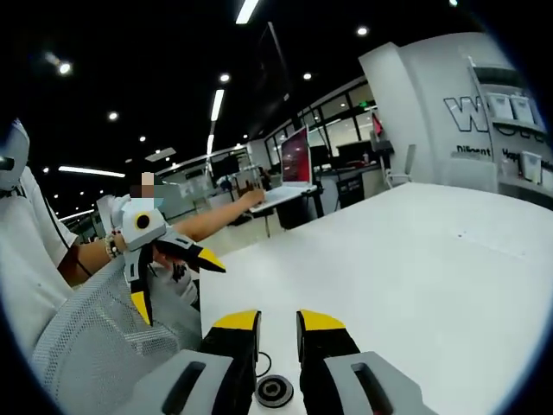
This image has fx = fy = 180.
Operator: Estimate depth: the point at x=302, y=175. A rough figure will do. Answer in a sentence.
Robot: From the lens, the point at x=302, y=175 is about 70 centimeters away.
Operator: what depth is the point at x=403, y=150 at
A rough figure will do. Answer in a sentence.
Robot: Looking through the camera, the point at x=403, y=150 is about 162 centimeters away.
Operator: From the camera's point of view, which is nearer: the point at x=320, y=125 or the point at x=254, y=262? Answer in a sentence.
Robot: Of the point at x=254, y=262 and the point at x=320, y=125, the one nearer the lens is the point at x=254, y=262.
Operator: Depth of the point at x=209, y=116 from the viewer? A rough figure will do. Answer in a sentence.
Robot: From the viewpoint of this photo, the point at x=209, y=116 is 302 centimeters away.
